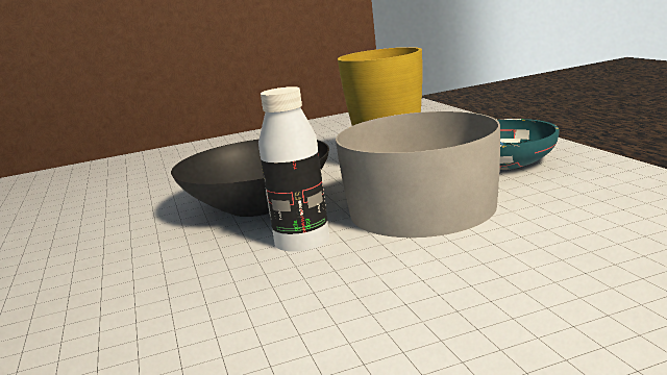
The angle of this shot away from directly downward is 72°.
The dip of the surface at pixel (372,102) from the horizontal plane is 84°.
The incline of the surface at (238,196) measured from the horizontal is 52°.
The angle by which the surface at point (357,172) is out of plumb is 3°.
